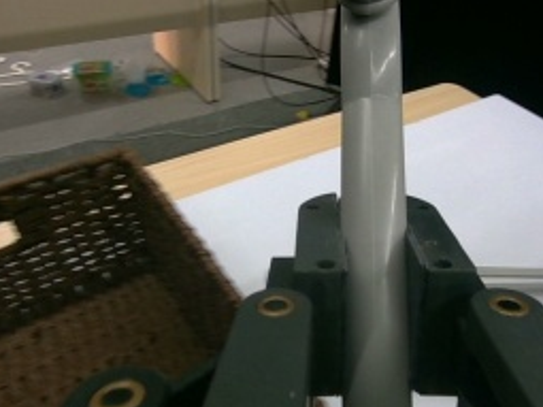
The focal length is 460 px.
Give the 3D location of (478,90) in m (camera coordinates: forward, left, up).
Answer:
(1.320, -0.620, 0.339)

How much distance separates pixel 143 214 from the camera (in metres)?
0.376

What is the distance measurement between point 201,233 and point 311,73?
1.914 metres

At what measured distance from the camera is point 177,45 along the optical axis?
6.785 ft

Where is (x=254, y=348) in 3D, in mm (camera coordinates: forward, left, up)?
(63, 2, -19)

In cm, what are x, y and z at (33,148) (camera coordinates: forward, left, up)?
(171.2, 82.4, 19.4)

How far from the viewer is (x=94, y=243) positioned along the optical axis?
1.298 feet

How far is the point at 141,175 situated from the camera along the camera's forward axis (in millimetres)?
342

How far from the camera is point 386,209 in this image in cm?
9.2

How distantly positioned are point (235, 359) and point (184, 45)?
6.873 feet

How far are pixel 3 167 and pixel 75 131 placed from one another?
0.281 metres

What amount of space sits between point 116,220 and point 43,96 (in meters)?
1.818

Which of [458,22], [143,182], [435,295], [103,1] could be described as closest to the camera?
[435,295]

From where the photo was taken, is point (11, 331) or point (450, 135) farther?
point (450, 135)

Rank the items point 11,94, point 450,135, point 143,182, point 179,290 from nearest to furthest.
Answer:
point 143,182 < point 179,290 < point 450,135 < point 11,94

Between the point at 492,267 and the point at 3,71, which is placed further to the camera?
the point at 3,71

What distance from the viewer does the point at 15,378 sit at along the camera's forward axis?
351 mm

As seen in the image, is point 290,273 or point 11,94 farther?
point 11,94

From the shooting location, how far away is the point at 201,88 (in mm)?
2017

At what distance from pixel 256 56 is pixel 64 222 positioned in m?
2.096

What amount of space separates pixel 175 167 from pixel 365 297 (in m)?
0.521

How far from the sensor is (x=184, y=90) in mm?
2081

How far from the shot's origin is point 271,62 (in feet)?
7.544
